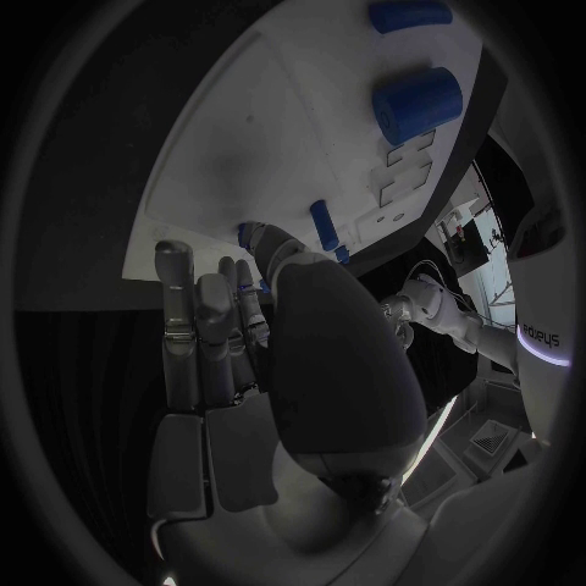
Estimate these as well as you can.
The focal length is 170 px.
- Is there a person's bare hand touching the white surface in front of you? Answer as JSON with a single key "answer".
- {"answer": "no"}
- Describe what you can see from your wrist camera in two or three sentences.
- My robotic hand, with dark grey segmented fingers and a thumb, fills the lower middle of a dim fisheye view. Beyond it is a white panel with several blue cylindrical pieces of different sizes on it. At the right, another robotic hand and arm are visible, along with part of a pale robot body that has a glowing light strip.
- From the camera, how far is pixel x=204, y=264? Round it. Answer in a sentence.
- The estimated depth of pixel x=204, y=264 from the camera is 0.18 m.
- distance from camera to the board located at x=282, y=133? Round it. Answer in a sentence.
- The camera sees the board located at x=282, y=133 at a depth of 0.08 m.
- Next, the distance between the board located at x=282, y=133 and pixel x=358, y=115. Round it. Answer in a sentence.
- distance from the board located at x=282, y=133 to pixel x=358, y=115 is roughly 0.06 m
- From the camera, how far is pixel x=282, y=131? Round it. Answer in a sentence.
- The range from the camera to pixel x=282, y=131 is 0.07 m.
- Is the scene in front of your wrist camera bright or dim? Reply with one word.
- Dim
